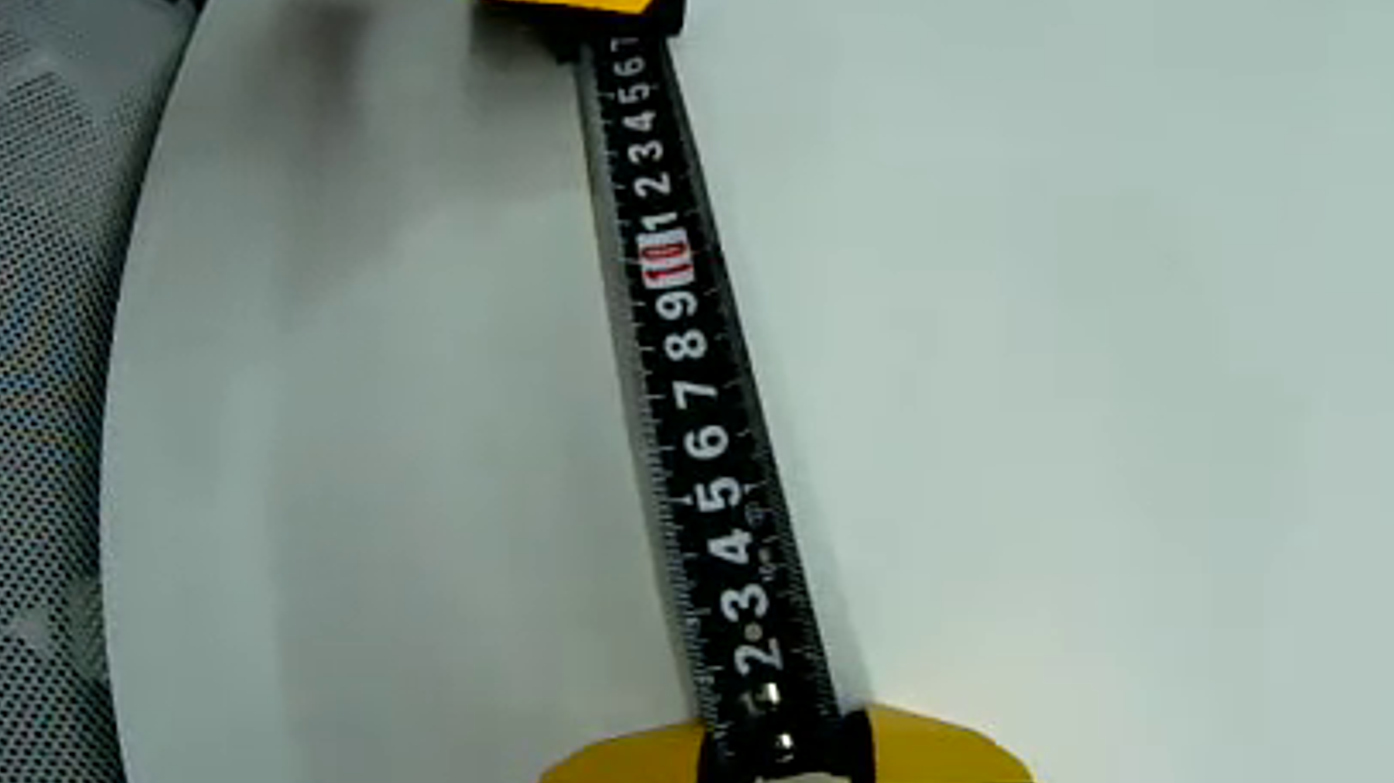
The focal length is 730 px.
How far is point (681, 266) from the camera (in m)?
0.141
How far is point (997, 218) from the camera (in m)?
0.164
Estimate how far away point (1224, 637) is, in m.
0.127
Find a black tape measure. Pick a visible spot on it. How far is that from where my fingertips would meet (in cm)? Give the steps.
Where the fingertips would meet: pixel (803, 688), depth ≈ 12.5 cm
Black tape measure: pixel (743, 606), depth ≈ 11.4 cm
Ahead = object depth − fingertip depth = 11.4 − 12.5 = -1.1 cm
Right of the fingertips ≈ -1.0 cm
Down from the fingertips ≈ -2.1 cm
Straight-line distance = √(ahead² + right² + down²) = √((-1.1)² + (-1.0)² + (-2.1)²) = 2.6 cm
